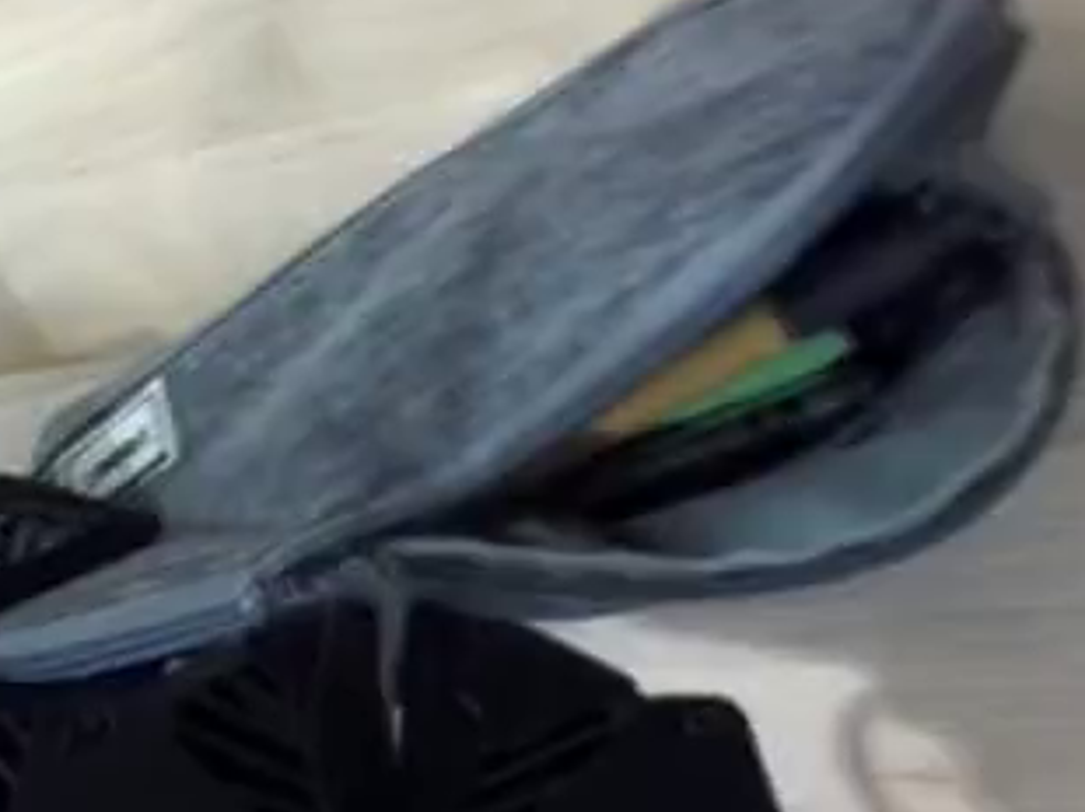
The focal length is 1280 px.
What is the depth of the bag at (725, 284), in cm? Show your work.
Physical size: about 17.6 cm
Edges: (146, 363), (1055, 240)
Apparent size = sqrt((1055 - 146)^2 + (363 - 240)^2) = 917 px
Depth = focal length * physical size / apparent size = 1280 * 17.6 / 917 = 24.6 cm
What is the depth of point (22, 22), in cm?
31.4
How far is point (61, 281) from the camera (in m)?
0.335
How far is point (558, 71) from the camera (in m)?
0.268
